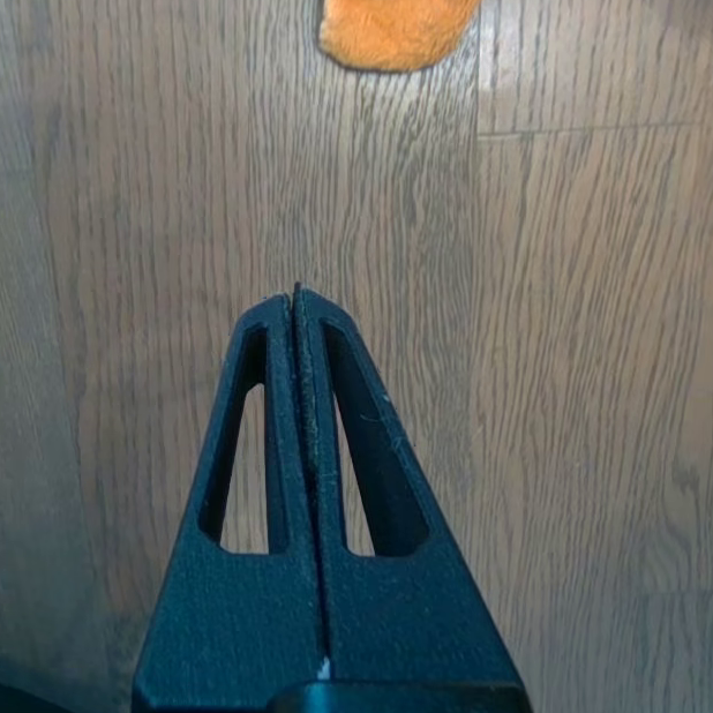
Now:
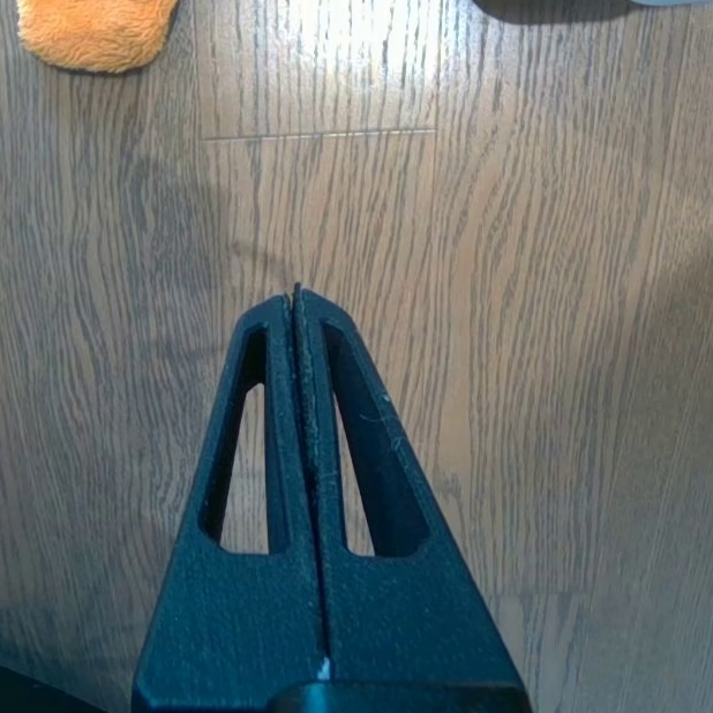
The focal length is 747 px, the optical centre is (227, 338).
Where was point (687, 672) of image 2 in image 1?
out of view
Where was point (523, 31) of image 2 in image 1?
out of view
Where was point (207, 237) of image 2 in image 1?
[473, 231]
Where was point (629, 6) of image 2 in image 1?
out of view
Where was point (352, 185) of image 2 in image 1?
[618, 178]
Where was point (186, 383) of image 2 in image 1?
[438, 376]
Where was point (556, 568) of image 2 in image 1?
out of view
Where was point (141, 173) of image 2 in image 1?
[415, 169]
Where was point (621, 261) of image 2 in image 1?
out of view
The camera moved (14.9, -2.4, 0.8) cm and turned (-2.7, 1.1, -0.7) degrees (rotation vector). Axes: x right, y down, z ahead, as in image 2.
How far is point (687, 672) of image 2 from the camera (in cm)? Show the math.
Match in image 1: out of view, so can't triangulate
Depth ≈ 53.8 cm
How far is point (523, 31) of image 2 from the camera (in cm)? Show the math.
Match in image 1: out of view, so can't triangulate
Depth ≈ 39.1 cm
